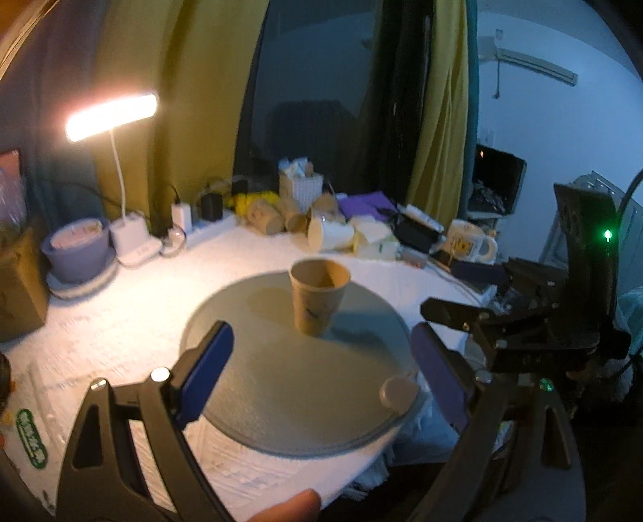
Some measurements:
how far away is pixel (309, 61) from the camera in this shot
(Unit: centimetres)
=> about 65.3 centimetres
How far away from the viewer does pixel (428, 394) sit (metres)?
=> about 0.243 metres
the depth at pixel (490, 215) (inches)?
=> about 49.4 inches
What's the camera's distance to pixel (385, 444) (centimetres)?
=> about 18.9 centimetres
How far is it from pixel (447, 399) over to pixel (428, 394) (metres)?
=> about 0.218 metres
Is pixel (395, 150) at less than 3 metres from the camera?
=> yep
